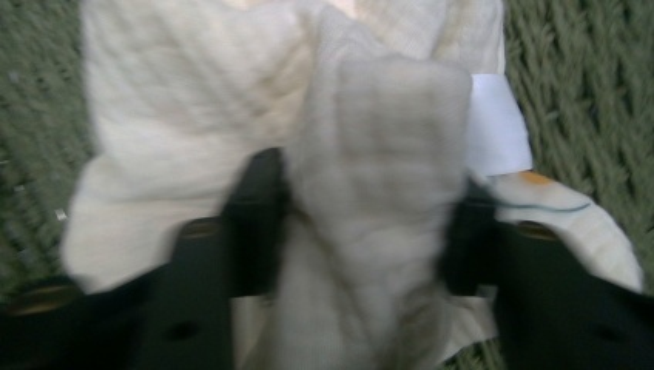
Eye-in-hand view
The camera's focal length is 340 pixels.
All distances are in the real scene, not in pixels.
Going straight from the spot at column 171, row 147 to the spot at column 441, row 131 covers 7.7 cm.
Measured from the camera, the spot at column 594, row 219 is 9.3 cm away.
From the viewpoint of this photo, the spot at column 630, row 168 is 10.6 cm away.
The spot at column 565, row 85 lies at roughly 10.4 cm from the camera.
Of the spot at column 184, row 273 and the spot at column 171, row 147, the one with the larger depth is the spot at column 171, row 147.
